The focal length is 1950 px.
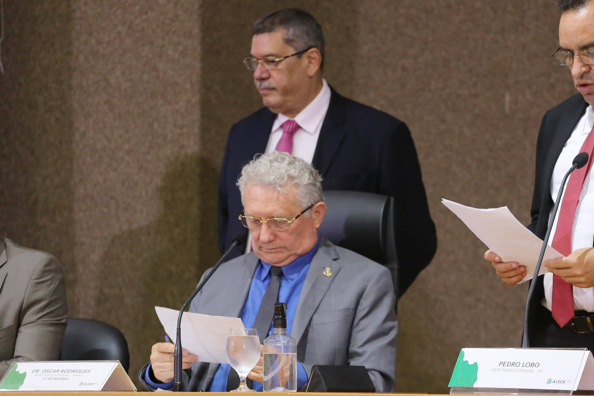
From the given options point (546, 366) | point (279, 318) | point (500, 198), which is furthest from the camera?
point (500, 198)

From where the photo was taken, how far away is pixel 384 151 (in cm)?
605

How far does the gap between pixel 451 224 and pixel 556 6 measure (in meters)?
0.99

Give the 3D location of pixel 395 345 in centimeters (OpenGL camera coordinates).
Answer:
(22, -34, -443)

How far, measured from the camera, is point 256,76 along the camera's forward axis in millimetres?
6272

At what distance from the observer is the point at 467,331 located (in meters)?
7.81

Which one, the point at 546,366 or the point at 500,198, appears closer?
the point at 546,366

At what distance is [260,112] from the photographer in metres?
6.57

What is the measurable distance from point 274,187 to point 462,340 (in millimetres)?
3225

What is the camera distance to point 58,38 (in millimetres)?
7948

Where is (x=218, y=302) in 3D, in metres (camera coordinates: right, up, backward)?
(-0.20, -0.27, -4.94)

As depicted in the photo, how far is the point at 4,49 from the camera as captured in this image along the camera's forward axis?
803 centimetres

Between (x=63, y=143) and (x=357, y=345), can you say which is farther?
(x=63, y=143)

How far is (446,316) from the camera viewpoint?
7.87 m

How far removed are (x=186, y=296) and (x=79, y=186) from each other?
66cm

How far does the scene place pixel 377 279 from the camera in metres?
4.67

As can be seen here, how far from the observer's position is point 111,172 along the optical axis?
25.8ft

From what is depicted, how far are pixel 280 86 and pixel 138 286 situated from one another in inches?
71.0

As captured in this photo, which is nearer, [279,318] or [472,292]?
[279,318]

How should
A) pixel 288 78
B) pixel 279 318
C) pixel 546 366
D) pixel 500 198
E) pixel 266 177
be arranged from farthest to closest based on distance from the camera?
pixel 500 198 → pixel 288 78 → pixel 266 177 → pixel 279 318 → pixel 546 366

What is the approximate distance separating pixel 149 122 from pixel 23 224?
0.70 m

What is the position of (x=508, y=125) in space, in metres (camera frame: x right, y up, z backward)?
(0.85, 0.29, -7.78)

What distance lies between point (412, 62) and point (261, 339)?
141 inches
